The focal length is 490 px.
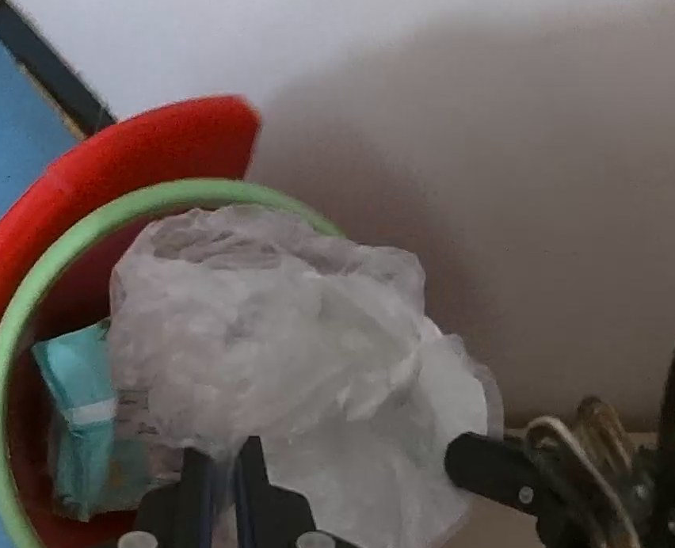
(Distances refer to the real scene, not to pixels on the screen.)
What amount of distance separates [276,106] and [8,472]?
0.344 meters

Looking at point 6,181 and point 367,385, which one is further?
point 6,181

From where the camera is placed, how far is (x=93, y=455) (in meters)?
0.216

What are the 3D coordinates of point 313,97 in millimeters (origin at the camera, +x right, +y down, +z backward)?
(-14, -141, -371)

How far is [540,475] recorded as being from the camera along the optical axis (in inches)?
4.84

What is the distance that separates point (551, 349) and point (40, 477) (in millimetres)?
383

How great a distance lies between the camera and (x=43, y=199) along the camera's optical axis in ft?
0.618

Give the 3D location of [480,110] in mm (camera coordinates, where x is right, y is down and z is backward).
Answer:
(96, -105, -295)

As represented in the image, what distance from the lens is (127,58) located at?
0.464 metres

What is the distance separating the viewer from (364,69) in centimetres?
32.6

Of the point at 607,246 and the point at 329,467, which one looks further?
the point at 607,246

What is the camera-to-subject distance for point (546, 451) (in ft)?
0.410

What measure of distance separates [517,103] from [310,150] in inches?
7.67

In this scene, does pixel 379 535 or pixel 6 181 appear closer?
pixel 379 535

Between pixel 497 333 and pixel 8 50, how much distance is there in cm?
78.2

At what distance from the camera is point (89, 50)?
0.490 metres

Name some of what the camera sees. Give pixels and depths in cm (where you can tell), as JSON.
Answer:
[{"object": "teal packet", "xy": [87, 417], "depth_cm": 21.7}, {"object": "crumpled clear plastic bag", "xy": [301, 354]}]

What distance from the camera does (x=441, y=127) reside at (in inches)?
12.72
